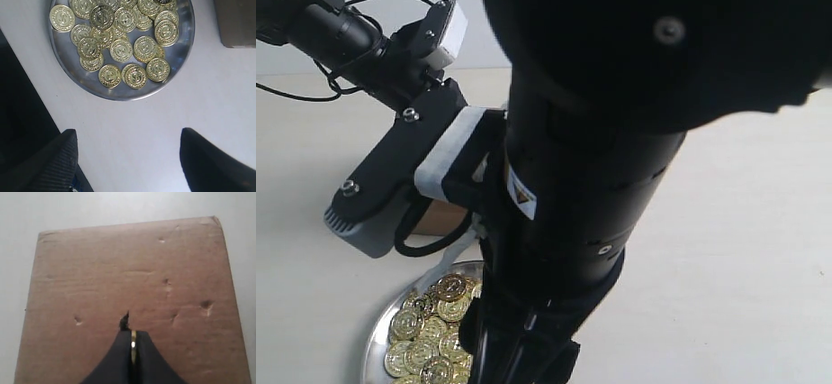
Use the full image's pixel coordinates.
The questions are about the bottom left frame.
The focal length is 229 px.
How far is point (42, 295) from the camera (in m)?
0.154
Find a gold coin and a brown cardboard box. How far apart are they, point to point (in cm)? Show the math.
Gold coin: at (132, 343), depth: about 10.1 cm
Brown cardboard box: at (124, 269), depth: about 15.1 cm
Offset across the image: about 3.7 cm
Depth offset = 15.1 - 10.1 = 5.0 cm
Total distance = sqrt(offset across the image^2 + depth offset^2) = sqrt(3.7^2 + 5.0^2) = 6.2 cm
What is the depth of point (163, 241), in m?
0.154
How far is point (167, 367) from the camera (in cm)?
8.2
